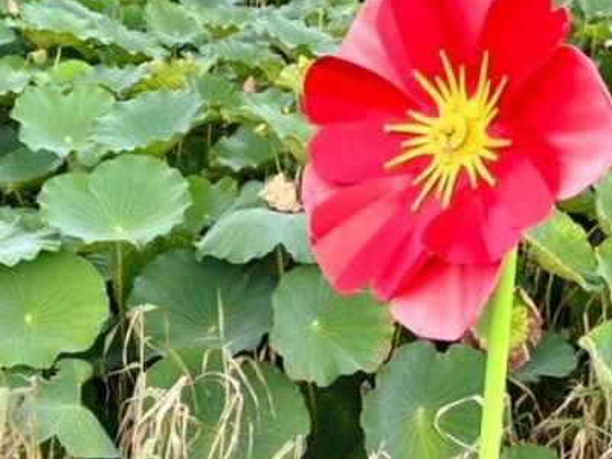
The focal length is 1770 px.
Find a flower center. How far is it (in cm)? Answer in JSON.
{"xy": [452, 131], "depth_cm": 127.4}
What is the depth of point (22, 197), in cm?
135.6
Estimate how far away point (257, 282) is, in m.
1.320
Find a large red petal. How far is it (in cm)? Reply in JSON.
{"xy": [420, 22], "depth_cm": 127.6}
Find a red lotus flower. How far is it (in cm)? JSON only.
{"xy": [449, 131], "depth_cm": 127.4}
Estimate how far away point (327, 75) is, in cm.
127.8
